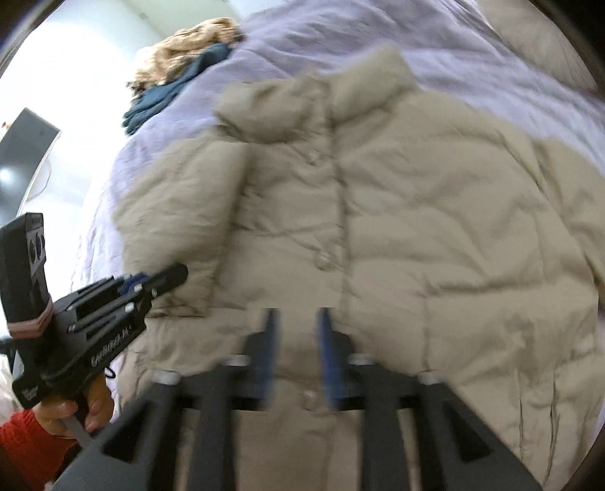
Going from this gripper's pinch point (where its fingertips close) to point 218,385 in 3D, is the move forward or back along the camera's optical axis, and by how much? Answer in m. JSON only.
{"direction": "back", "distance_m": 0.065}

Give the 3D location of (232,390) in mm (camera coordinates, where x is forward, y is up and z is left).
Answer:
(64, -42, 20)

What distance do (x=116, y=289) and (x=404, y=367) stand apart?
8.65 inches

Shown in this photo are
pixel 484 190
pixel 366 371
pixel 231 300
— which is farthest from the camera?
pixel 231 300

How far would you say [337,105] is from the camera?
0.200m

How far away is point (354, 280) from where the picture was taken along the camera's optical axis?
165mm

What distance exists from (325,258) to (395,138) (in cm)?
12.9

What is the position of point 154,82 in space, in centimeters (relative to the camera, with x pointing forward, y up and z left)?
(60.8, 71.5, 57.6)

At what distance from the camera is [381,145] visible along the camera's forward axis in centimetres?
18.5

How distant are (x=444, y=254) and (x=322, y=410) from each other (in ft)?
0.445

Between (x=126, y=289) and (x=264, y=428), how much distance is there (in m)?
0.150

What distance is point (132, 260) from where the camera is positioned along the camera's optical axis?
0.694ft

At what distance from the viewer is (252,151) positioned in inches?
9.62

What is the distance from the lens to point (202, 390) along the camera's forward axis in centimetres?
6.3

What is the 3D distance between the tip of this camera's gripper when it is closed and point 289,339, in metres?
0.045

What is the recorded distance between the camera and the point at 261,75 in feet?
1.076

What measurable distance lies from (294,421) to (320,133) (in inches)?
10.07

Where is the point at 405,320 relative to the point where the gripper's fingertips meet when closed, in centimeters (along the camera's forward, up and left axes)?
(0.9, -0.5, -7.0)

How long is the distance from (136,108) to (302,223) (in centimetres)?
89.6

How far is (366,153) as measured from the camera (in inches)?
7.55

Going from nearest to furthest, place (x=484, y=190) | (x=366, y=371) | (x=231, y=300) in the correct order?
1. (x=366, y=371)
2. (x=484, y=190)
3. (x=231, y=300)

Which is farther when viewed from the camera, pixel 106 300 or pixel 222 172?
pixel 222 172

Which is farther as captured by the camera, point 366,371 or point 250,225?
point 250,225

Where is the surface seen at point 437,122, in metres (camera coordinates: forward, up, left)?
(0.160, 0.126, -0.130)

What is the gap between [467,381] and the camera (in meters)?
0.103

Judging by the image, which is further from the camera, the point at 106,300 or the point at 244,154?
the point at 244,154

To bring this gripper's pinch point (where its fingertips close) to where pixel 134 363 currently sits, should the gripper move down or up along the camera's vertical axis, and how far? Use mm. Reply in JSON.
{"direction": "down", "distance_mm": 99}
